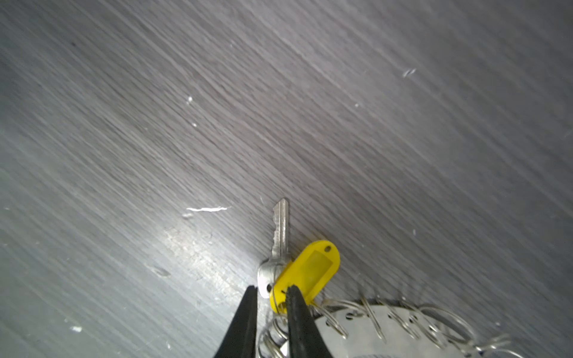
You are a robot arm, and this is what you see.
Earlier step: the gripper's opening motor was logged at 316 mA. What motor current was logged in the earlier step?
The logged motor current was 316 mA.
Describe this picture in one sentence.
A key with a yellow tag and a coiled metal wire or spring lies on a scuffed dark grey surface, with dark gripper tips at the bottom edge.
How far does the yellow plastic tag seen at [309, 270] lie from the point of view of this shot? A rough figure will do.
approx. 11cm
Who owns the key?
The photo can't tell me who owns it.
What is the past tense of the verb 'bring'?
The past tense of 'bring' is 'brought'.
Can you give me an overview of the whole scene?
Most of the view is a dark grey, streaky surface with scratches and small pale specks. Near the bottom centre there is a silver key beside a yellow tag, with two dark gripper tips close to them. A pale object with curling metal coils along it reaches in from the lower right.
